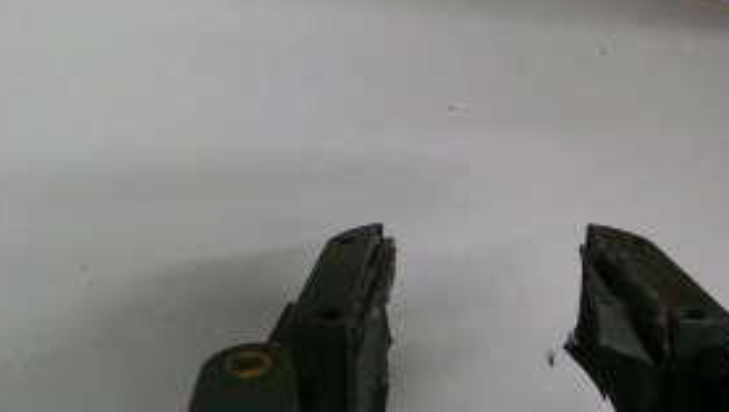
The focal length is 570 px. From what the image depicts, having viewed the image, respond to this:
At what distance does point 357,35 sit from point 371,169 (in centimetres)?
4.6

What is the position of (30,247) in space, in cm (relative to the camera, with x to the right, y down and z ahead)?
(-6.3, 0.8, 11.6)

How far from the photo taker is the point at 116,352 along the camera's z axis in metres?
0.112

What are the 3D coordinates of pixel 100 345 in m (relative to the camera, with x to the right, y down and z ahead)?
(-0.049, 0.026, 0.112)

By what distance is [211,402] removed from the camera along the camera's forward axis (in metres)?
0.065

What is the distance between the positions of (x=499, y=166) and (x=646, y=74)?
0.328ft

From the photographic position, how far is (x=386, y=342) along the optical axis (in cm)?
9.4

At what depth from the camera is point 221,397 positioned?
6.6 cm

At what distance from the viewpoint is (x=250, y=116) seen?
0.148 m

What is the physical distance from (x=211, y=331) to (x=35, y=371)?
0.030m

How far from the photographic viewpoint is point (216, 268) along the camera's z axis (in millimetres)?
126

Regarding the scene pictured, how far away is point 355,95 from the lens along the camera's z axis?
16.3 centimetres

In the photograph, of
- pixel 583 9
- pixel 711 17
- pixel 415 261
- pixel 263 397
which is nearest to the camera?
pixel 263 397

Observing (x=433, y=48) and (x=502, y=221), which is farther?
(x=433, y=48)

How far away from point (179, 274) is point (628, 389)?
9.0cm

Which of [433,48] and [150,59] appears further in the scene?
[433,48]

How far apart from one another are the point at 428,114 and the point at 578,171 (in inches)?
2.14

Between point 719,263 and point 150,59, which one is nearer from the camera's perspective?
point 150,59

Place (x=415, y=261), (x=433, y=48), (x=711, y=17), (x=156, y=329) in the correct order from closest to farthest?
(x=156, y=329) < (x=415, y=261) < (x=433, y=48) < (x=711, y=17)

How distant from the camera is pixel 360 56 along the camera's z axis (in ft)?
0.559

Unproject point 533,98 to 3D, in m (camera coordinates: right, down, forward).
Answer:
(0.058, -0.037, 0.190)

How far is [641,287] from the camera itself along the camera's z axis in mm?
79

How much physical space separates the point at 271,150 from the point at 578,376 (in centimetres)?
9.9
